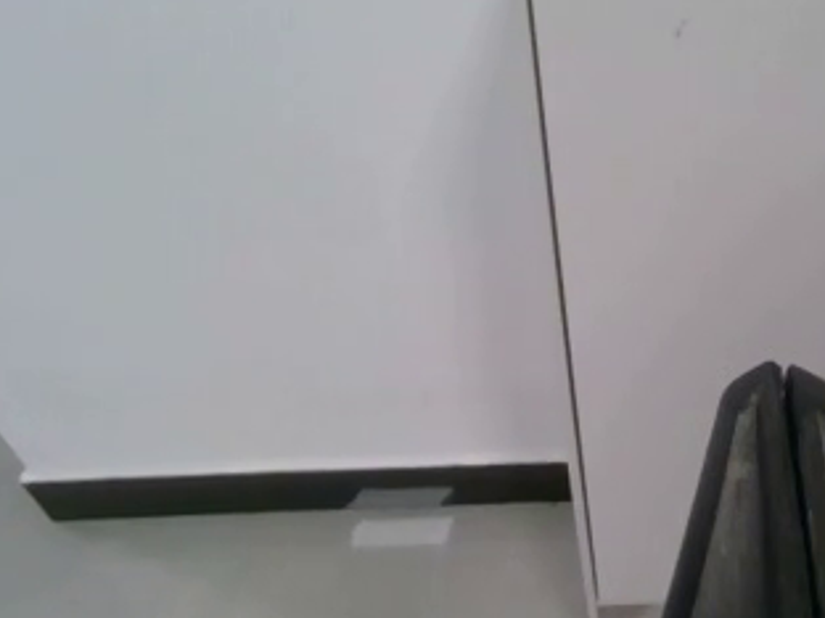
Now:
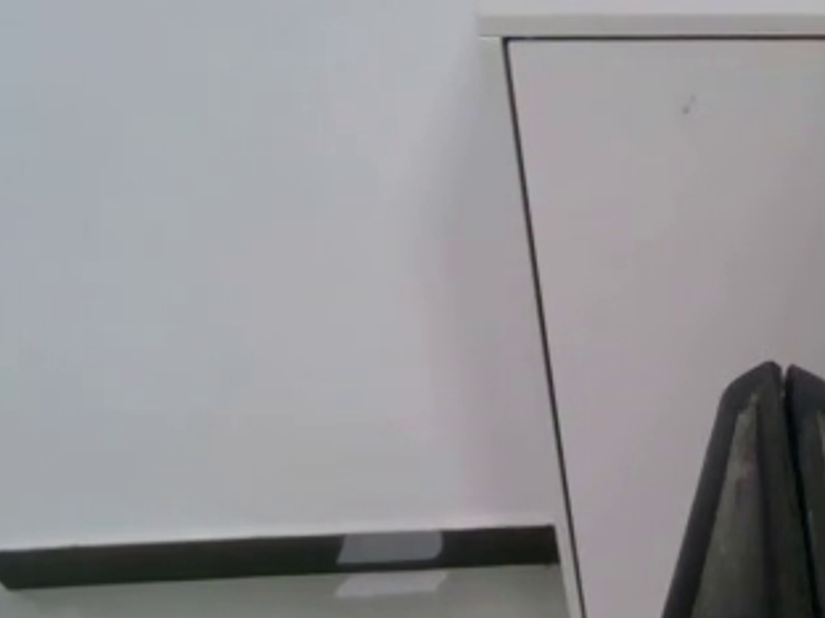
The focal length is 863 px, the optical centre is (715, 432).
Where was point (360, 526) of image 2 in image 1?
[385, 462]
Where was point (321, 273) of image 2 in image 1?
[354, 212]
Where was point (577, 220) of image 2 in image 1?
[587, 135]
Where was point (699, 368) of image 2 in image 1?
[692, 275]
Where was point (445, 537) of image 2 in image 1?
[463, 473]
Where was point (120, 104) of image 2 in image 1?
[183, 53]
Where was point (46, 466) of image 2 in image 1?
[97, 400]
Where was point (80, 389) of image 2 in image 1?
[132, 324]
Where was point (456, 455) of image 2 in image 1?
[472, 392]
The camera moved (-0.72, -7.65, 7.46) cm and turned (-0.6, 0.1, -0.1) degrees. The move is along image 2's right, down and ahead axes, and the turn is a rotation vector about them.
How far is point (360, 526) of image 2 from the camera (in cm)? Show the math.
Match in image 1: (385, 462)
Lens distortion: small
With the camera's turn undone = (385, 462) rotated by (0.6, -0.1, 0.1) degrees = (383, 452)
Parallax in y = 452 - 526 = -74 px
Pixels from centre = 452 - 432 = 20 px
Depth = (focal length * move down - pixels from centre * move ahead) / parallax = (863 * (-7.65) - 20 * 7.46) / (-74) = (-6601.95 - 149.2) / (-74) = -6751.15 / (-74) = 91.2 cm
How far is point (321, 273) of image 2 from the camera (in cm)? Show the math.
Match in image 1: (354, 212)
Lens distortion: small
With the camera's turn undone = (354, 212) rotated by (0.6, -0.1, 0.1) degrees = (352, 202)
Parallax in y = 202 - 273 = -71 px
Pixels from centre = 202 - 432 = -230 px
Depth = (focal length * move down - pixels from centre * move ahead) / parallax = (863 * (-7.65) - (-230) * 7.46) / (-71) = (-6601.95 - (-1715.8)) / (-71) = -4886.15 / (-71) = 68.8 cm
